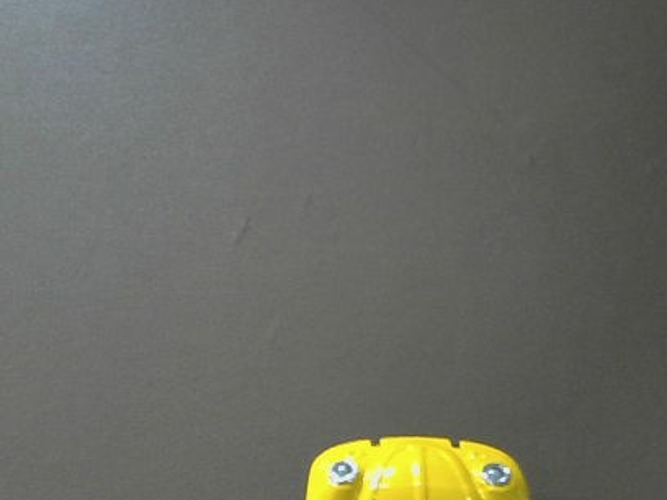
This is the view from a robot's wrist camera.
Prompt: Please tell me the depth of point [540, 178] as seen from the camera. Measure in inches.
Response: 9.2

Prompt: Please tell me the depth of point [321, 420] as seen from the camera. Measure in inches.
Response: 8.1

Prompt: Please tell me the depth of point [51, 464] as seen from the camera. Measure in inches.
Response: 7.8

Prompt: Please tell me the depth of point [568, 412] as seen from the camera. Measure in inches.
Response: 8.3

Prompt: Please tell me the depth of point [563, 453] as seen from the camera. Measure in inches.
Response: 8.1

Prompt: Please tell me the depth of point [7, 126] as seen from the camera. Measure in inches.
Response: 9.1

